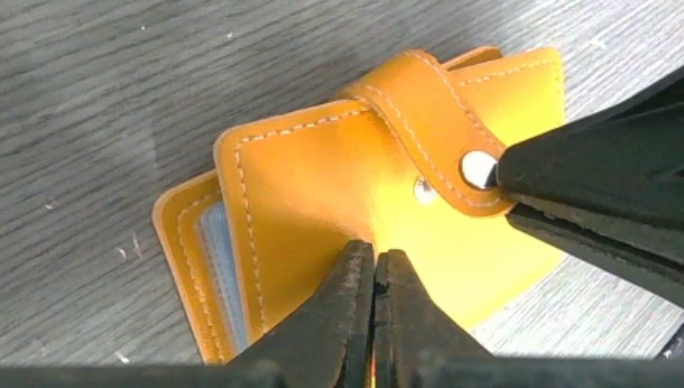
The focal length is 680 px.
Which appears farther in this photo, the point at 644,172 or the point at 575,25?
the point at 575,25

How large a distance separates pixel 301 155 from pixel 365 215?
21 millimetres

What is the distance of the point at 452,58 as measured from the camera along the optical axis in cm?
17.5

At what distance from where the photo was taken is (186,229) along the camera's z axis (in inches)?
5.13

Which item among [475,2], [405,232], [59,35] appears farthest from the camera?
[475,2]

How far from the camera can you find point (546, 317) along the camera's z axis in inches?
9.51

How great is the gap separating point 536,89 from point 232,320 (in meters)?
0.094

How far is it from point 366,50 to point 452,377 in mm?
131

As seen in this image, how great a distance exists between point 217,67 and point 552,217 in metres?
0.073

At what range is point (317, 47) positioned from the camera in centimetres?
14.8

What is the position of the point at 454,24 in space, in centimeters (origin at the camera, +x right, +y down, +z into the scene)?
(3.0, -4.5, 17.4)

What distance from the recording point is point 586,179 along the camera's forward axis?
0.406 ft

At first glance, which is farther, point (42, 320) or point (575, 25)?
point (575, 25)

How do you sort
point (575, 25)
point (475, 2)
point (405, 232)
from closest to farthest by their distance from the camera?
point (405, 232) → point (475, 2) → point (575, 25)

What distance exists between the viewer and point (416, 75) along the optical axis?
0.142 metres

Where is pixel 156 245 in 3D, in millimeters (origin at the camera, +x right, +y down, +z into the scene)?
(-36, 10, 134)

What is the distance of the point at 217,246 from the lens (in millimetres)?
130

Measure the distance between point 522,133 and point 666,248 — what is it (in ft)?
0.209

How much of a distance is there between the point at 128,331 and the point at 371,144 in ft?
0.199

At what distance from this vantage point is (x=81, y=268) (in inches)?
4.95

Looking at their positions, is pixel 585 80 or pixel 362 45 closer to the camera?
pixel 362 45

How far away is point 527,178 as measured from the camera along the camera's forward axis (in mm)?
132

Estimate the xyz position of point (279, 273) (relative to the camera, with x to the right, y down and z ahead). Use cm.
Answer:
(-1.2, 1.5, 13.1)
